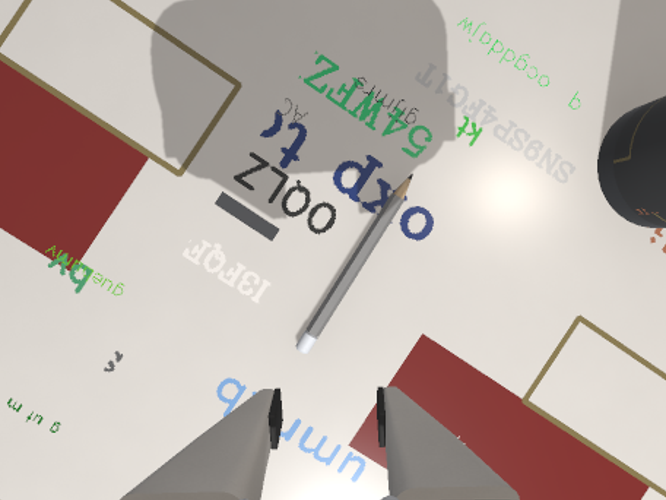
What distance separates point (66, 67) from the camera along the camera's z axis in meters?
0.248

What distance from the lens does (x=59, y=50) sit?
0.248 metres

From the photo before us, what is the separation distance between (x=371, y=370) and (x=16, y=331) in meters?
0.175

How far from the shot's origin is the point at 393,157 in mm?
251

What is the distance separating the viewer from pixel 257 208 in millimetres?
252

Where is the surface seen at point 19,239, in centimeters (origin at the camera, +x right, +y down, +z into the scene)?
(-15.0, -0.6, 25.1)

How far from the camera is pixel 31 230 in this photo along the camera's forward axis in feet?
0.824

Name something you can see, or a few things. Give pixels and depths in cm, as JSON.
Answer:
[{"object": "pencil", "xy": [352, 268], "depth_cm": 24.6}]

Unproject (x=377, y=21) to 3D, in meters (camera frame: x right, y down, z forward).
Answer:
(0.023, -0.114, 0.249)

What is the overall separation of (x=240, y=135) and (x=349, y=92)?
0.191ft

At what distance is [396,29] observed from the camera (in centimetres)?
24.9

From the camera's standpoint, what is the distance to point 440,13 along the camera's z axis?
0.249 metres

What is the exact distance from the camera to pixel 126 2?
247 mm
